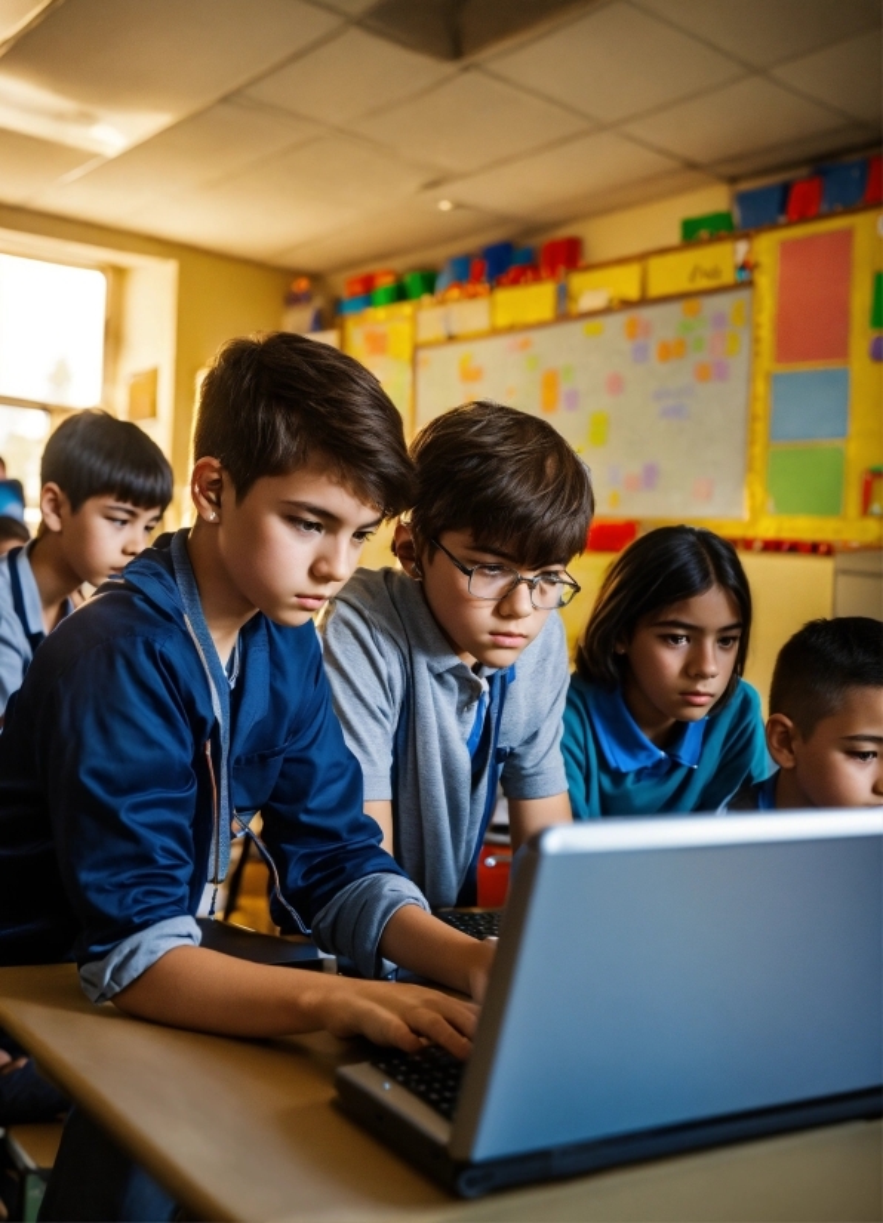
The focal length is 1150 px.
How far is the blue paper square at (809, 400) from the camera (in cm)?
362.7
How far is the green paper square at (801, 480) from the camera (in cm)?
364.3
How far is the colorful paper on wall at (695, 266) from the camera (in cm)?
396.5
